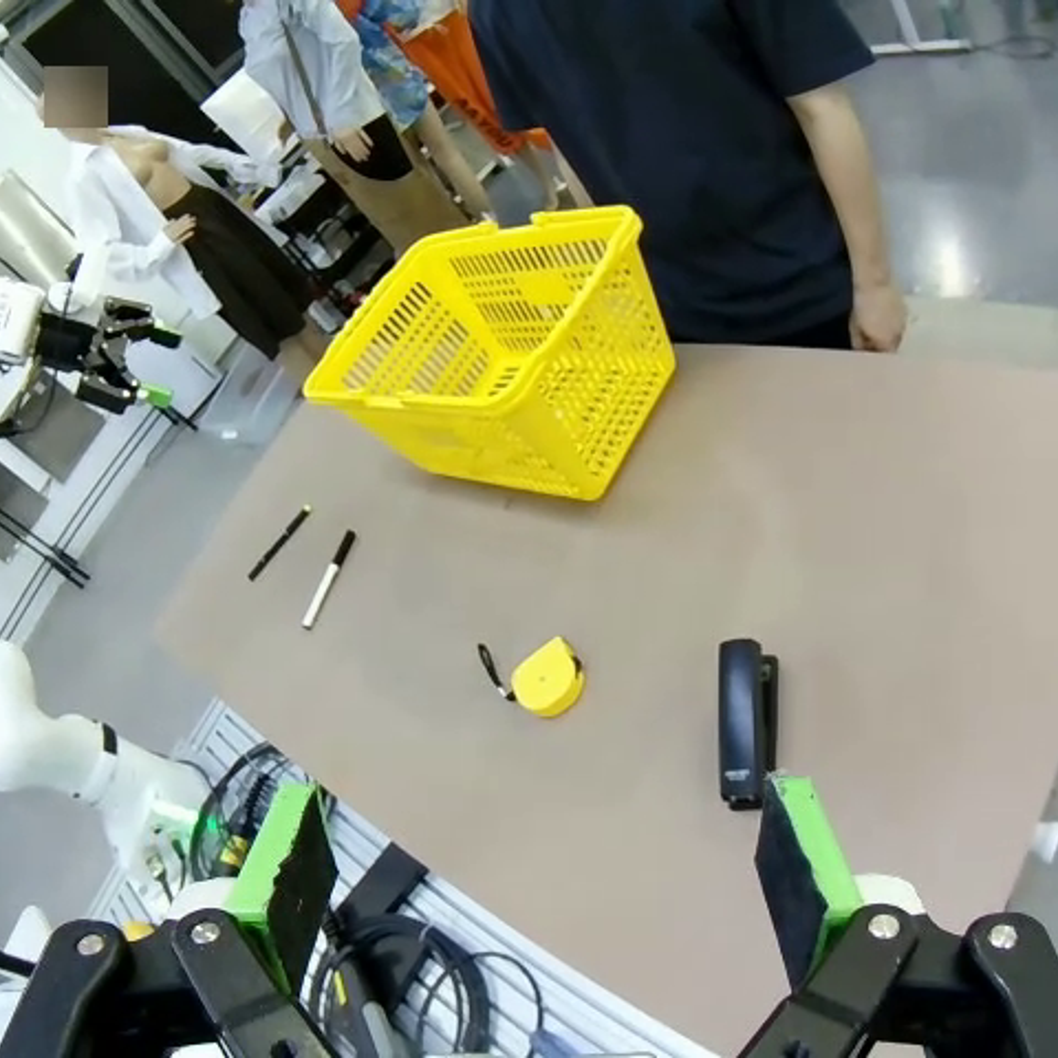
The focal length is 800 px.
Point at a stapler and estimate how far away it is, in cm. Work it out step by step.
Position in the image: (743, 715)
Edges: (748, 640), (748, 810)
Span in pixels = 810 - 640 = 170 px
True span: about 12.0 cm
Distance from the camera = focal length * true span / span in pixels = 800 * 12.0 / 170 = 56.5 cm
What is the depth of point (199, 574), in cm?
116.7
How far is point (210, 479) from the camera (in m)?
3.591
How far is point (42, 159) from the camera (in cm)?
343.1
